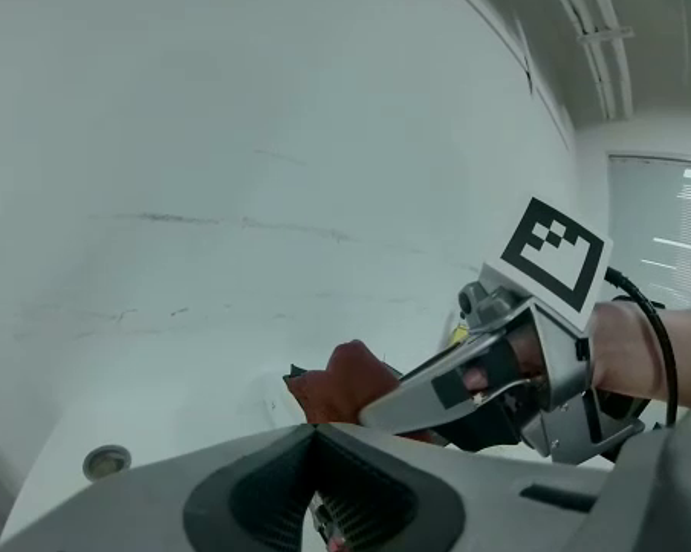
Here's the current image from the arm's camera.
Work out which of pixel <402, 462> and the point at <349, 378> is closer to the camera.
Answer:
pixel <402, 462>
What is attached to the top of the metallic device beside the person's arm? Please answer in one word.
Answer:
Marker
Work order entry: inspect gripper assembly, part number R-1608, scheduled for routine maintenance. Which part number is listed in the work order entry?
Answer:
R-1608
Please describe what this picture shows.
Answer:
A hand-held gripper device bearing a black-and-white square marker is seen beside a reddish-brown object at a white surface, with the dark jaws of another gripper in the foreground.
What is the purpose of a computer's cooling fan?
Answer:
It moves air to carry heat away from the computer's components.
